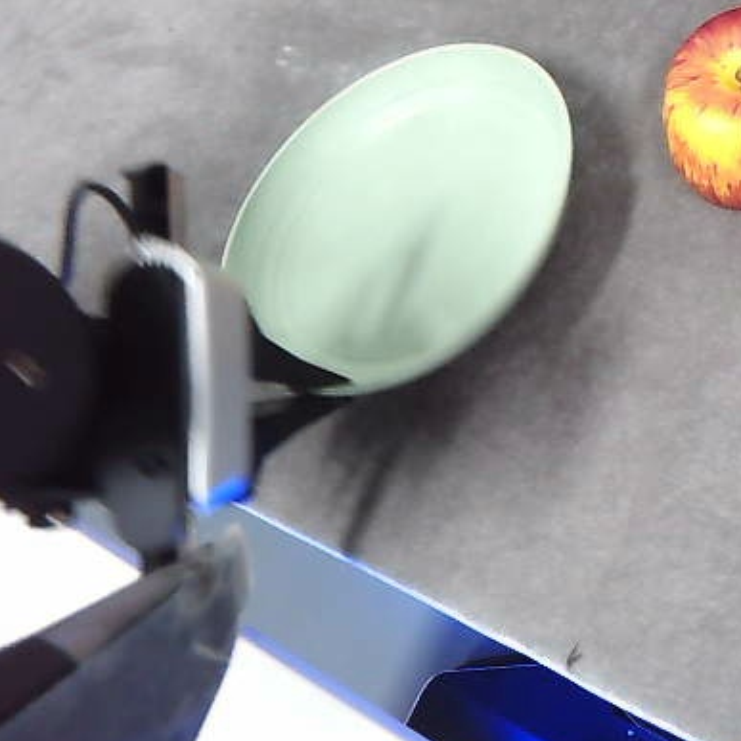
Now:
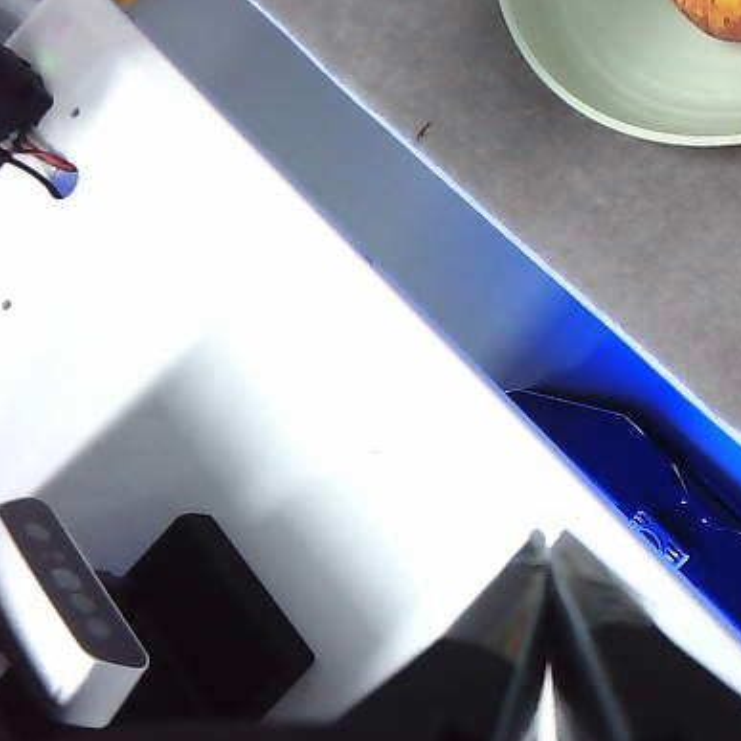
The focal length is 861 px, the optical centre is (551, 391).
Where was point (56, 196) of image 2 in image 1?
out of view
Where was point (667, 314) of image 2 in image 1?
[427, 557]
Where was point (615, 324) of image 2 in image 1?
[389, 579]
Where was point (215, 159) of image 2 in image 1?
[40, 546]
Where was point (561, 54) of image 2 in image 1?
hidden
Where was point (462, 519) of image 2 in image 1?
out of view
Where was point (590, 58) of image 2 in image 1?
hidden
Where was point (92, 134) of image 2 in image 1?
out of view
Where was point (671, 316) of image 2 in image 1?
[430, 558]
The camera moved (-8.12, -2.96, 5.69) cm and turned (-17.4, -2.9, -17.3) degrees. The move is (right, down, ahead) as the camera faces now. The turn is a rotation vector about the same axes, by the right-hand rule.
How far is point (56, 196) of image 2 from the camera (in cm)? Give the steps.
Match in image 1: out of view, so can't triangulate
Depth: about 43.8 cm
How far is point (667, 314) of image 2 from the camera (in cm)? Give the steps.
Match in image 1: (427, 557)
Lens distortion: small
With the camera's turn undone = (427, 557) rotated by (17.4, 2.9, 17.3) degrees = (468, 259)
Shift in x = 468 - 667 = -199 px
Pixels from centre = 468 - 551 = -83 px
Depth = (focal length * move right - pixels from centre * move ahead) / shift = (861 * (-8.12) - (-83) * 5.69) / (-199) = (-6991.32 - (-472.27)) / (-199) = -6519.05 / (-199) = 32.8 cm
